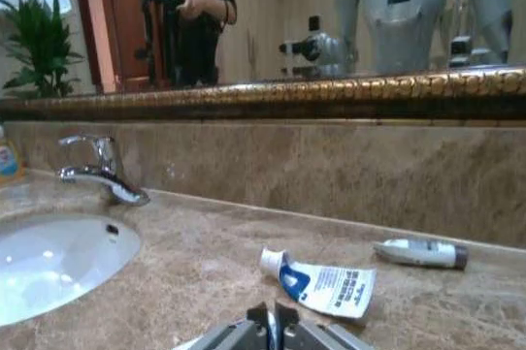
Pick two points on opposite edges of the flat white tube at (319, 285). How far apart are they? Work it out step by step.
Actual span ≈ 11.7 cm
Edges: (275, 277), (370, 296)
Span in pixels = √((370 − 275)² + (296 − 277)²) = 97 px
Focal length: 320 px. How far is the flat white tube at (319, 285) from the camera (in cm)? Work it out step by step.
Depth = focal length × actual span ÷ span in pixels = 320 × 11.7 ÷ 97 = 38.6 cm
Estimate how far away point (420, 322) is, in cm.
32.8
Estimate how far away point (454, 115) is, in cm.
42.4
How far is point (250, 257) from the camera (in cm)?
47.0
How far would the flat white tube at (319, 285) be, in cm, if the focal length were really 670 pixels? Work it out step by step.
Depth = focal length × actual span ÷ span in pixels = 670 × 11.7 ÷ 97 = 80.8 cm
